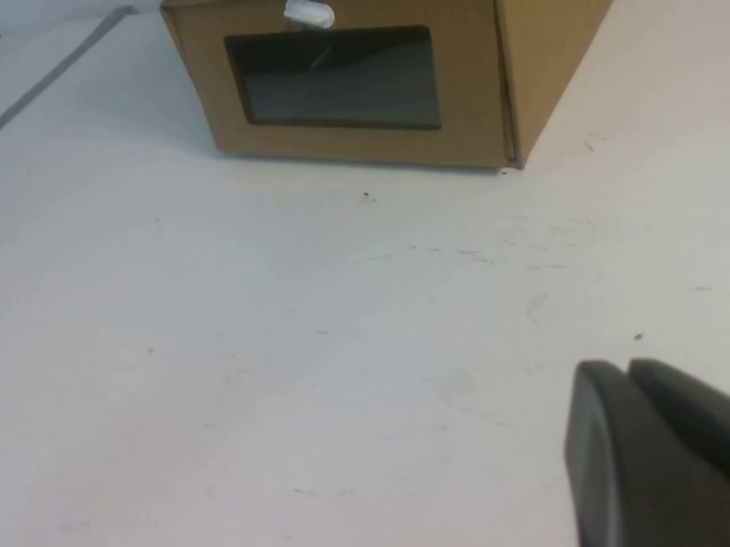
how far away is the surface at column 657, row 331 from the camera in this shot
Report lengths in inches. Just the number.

14.3

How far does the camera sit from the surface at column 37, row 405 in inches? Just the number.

17.4

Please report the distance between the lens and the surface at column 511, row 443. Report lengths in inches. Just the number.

13.2

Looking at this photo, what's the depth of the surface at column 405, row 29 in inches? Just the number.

17.8

